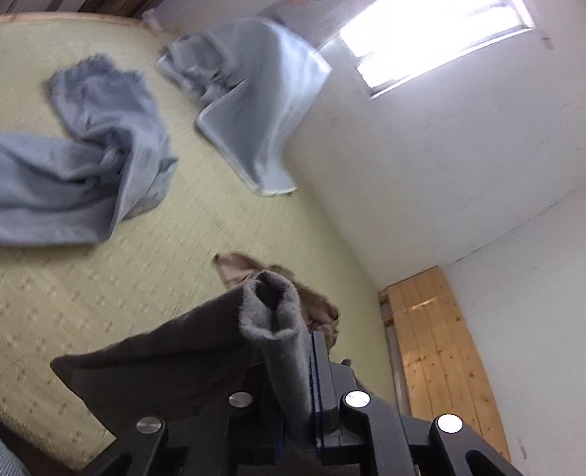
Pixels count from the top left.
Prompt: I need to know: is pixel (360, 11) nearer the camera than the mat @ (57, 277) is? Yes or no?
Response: no

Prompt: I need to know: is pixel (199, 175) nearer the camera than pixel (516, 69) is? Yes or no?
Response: yes

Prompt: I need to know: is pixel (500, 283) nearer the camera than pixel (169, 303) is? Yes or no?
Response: no

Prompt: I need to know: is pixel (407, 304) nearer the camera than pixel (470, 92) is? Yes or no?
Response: no

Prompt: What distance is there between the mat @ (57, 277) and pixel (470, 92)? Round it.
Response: 179 centimeters

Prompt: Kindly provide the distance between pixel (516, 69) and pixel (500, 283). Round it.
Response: 126 centimeters

